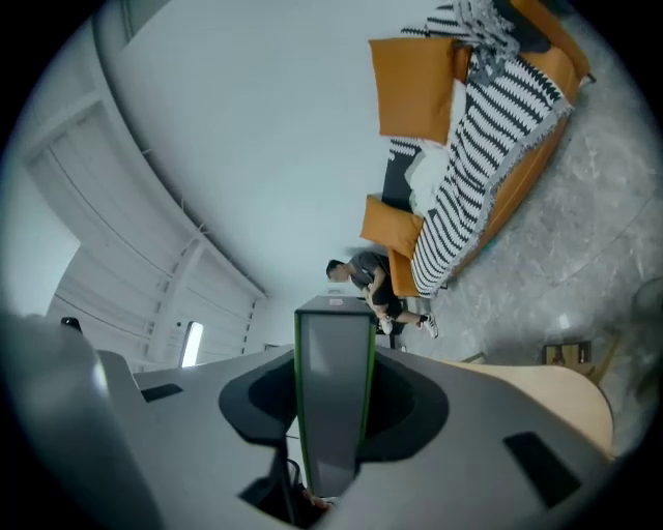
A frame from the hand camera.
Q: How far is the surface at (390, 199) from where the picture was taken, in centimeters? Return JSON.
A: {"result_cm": 120.8}
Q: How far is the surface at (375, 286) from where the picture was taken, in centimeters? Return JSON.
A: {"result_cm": 149.3}
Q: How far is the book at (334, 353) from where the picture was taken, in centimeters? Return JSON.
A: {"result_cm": 7.1}
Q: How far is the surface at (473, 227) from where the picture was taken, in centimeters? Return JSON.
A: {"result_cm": 58.2}
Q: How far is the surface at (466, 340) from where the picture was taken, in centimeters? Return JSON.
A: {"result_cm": 96.3}
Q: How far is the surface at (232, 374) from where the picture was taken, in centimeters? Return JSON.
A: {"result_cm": 5.5}
